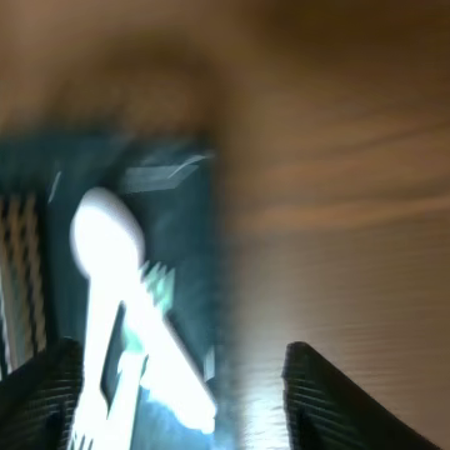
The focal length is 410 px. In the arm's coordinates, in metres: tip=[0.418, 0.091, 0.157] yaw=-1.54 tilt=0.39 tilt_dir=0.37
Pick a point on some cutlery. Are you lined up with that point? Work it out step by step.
Cutlery: pixel (103, 305)
Where the gripper would land: (217, 261)
Error right in the picture ≈ -0.072 m
Error up in the picture ≈ -0.028 m
Picture right, in the arm's axes = (cos(yaw), sin(yaw)) = (cos(-1.54), sin(-1.54)) = (0.031, -1.000)
Picture up, in the arm's axes = (-sin(yaw), cos(yaw)) = (1.000, 0.031)
Move = error right * picture right + error up * picture up = -0.072 * (0.031, -1.000) + (-0.028) * (1.000, 0.031) = (-0.030, 0.071) m
Goal = tip + move = (0.418, 0.091) + (-0.030, 0.071) = (0.388, 0.162) m
Distance to move = sqrt((-0.030)^2 + 0.071^2) = 0.077 m
Lined up (within 0.02 m)? 0.077 >= 0.02, so no
